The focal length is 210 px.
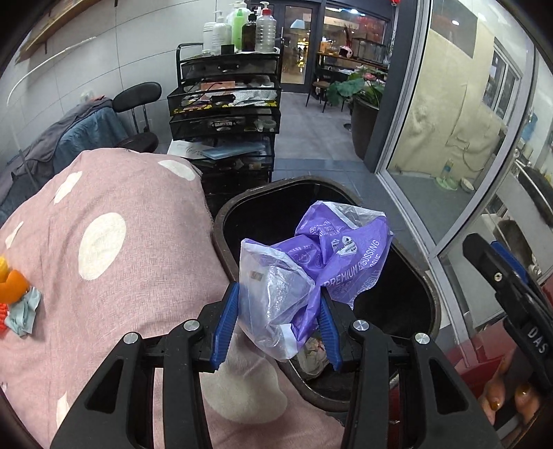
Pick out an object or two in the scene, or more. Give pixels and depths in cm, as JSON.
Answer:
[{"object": "pink cushion", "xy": [121, 262], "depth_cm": 14.4}, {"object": "crumpled purple wrapper", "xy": [331, 255], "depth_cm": 12.4}, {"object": "bin", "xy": [429, 311], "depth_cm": 20.2}]

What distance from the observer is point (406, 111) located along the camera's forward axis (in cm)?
105.8

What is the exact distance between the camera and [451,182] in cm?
150.1

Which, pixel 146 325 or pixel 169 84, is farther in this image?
pixel 169 84

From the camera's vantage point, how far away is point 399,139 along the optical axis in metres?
1.231

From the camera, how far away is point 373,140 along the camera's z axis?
1415 mm

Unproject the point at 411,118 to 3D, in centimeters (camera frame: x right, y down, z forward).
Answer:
(93.7, -78.9, 110.7)

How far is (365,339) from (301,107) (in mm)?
3402

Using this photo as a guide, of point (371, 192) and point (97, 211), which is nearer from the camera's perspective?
point (97, 211)

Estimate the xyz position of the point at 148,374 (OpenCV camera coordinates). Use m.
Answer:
(-0.049, 0.054, 0.056)

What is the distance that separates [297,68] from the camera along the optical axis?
124.19 inches

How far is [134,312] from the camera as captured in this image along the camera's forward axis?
0.118 meters

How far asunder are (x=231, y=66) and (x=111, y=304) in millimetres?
724

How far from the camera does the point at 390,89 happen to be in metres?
1.038

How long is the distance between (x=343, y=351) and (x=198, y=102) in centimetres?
67.0

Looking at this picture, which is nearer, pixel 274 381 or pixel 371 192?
pixel 274 381

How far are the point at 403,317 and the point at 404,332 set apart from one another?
0.023 metres

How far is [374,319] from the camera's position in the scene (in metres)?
0.326
